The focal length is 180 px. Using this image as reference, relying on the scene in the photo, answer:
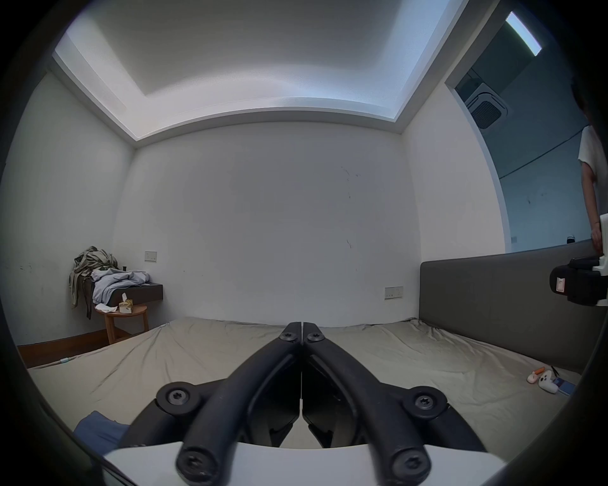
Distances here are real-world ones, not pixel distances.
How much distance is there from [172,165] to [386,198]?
2134 mm

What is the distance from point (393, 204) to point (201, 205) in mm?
1678

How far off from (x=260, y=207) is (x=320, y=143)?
819mm

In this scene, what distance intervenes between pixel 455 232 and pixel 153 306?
102.62 inches

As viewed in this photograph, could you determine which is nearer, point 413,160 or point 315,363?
point 315,363

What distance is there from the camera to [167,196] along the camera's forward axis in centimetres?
139.6

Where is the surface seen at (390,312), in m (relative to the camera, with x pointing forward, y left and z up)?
(1.318, -0.715, -0.570)

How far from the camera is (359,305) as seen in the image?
1322 mm

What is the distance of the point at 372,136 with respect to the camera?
1545 millimetres

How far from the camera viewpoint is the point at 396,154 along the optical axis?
59.89 inches

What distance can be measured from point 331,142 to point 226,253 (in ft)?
4.463

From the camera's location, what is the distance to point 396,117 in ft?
4.451

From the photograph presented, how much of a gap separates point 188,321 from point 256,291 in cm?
61.4

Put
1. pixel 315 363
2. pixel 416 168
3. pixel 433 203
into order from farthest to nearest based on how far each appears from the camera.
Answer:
pixel 416 168
pixel 433 203
pixel 315 363

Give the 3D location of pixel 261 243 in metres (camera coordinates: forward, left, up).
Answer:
(1.364, 0.332, 0.004)

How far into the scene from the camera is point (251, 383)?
53mm

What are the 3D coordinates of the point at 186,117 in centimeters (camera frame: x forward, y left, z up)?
(140.9, 133.2, 143.2)

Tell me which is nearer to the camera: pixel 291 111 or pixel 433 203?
pixel 433 203

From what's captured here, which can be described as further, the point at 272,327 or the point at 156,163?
the point at 156,163

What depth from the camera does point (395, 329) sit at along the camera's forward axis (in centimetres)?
113.2

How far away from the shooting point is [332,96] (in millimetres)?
1506

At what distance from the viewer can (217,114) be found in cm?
136.5

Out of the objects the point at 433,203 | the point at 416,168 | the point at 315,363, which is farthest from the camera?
the point at 416,168
